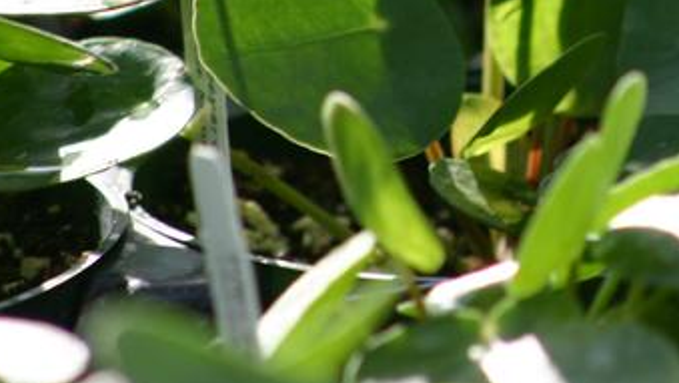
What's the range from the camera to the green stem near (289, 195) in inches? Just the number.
25.4
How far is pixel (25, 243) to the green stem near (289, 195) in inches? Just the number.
2.3
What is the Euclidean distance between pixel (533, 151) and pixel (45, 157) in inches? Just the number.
4.0
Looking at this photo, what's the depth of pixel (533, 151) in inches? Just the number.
25.7
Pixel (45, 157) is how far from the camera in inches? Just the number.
24.6
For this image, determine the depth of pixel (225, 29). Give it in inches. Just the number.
24.3
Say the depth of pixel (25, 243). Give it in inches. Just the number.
25.9
